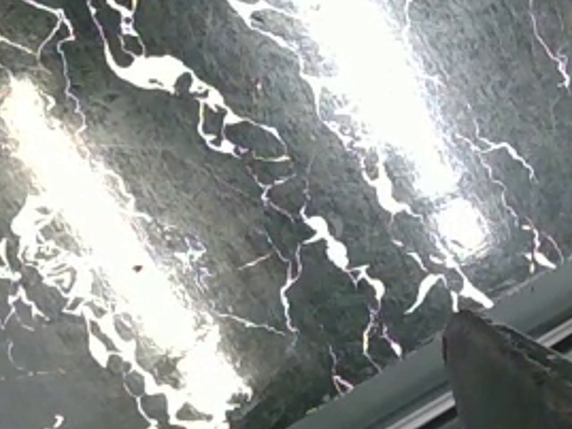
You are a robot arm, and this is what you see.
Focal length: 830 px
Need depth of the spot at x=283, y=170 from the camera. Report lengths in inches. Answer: 14.3 inches.
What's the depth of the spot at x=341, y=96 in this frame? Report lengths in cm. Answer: 35.9 centimetres.
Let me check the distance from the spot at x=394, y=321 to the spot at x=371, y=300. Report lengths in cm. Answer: 1.6 centimetres.
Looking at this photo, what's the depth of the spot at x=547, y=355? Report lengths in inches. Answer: 4.8 inches.
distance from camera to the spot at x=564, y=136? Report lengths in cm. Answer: 38.3 centimetres.
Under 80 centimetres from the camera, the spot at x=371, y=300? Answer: Yep.
